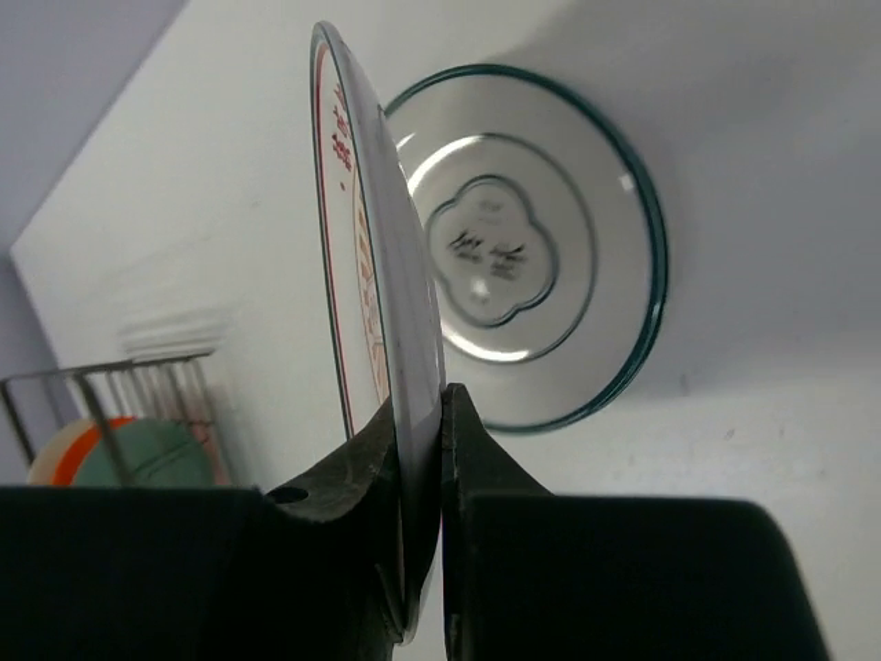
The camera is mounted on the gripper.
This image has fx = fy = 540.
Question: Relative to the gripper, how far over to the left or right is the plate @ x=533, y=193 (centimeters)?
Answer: Right by 4.3 cm

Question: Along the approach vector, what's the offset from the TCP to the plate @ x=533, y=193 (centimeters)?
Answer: ~12.9 cm

